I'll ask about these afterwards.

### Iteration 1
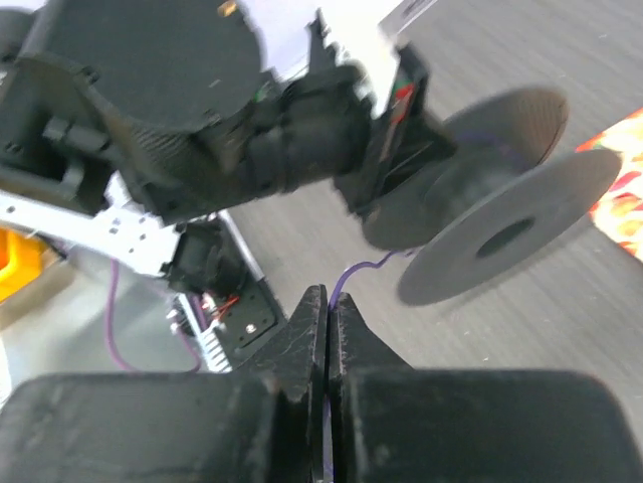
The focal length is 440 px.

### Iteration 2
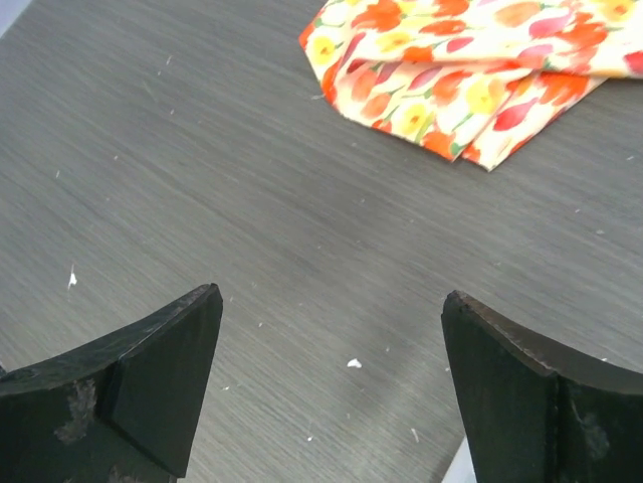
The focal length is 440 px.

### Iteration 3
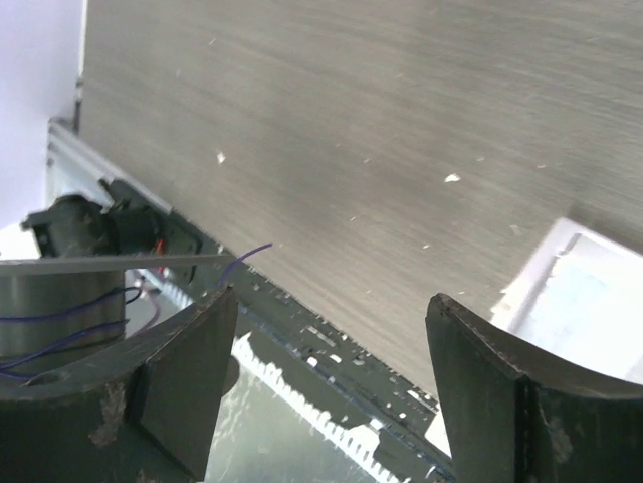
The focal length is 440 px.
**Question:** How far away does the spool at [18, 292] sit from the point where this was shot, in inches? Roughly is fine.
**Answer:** 8 inches

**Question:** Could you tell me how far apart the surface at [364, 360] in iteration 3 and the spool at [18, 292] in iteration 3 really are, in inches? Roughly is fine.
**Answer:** 13 inches

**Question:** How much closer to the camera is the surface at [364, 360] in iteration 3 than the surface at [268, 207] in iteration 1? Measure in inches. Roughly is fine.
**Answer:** 8 inches

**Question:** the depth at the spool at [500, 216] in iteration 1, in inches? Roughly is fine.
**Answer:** 11 inches

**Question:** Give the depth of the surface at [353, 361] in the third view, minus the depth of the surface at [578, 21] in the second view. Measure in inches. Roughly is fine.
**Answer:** 5 inches

